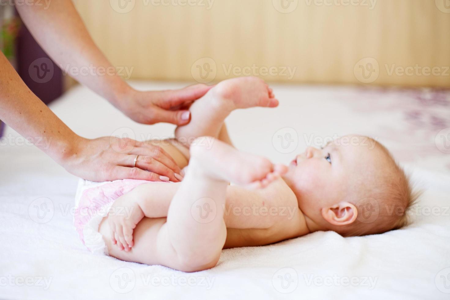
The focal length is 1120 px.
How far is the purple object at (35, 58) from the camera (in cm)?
260.7
